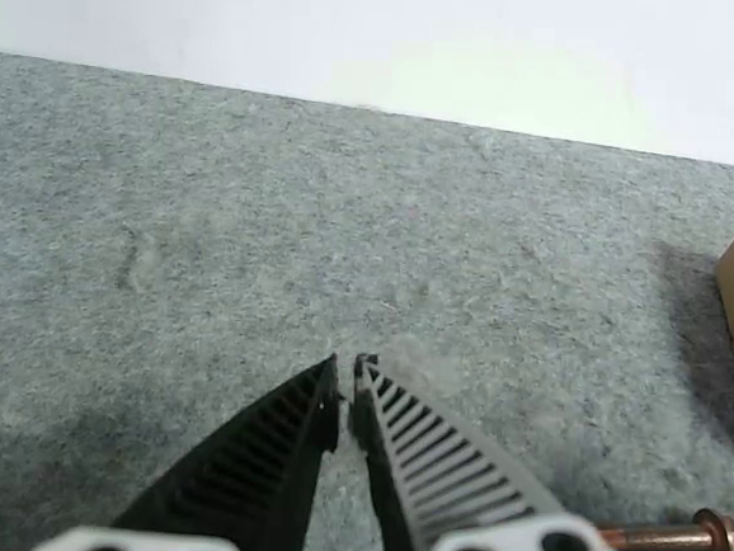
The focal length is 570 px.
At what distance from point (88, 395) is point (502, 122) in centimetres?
35.8

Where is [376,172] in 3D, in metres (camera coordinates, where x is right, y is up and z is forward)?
(0.006, 0.068, 0.377)

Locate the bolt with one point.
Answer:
[667, 538]

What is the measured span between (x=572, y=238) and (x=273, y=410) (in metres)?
0.29

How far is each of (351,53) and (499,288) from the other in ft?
0.71

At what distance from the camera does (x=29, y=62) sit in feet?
1.32

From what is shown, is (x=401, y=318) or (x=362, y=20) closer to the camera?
(x=401, y=318)

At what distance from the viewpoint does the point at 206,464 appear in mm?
94

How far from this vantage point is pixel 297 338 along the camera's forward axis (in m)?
0.26

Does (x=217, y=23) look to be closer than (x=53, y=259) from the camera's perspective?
No

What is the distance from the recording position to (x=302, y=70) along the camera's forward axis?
42.5cm

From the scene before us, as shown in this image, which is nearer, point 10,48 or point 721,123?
point 10,48

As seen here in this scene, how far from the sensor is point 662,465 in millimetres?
239

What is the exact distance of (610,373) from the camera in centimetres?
27.3

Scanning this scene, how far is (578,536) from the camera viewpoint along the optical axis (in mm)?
74

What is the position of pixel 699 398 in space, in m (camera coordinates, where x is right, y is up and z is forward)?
(0.158, -0.058, 0.272)

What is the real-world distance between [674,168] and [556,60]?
0.436ft

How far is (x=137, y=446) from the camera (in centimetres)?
20.7
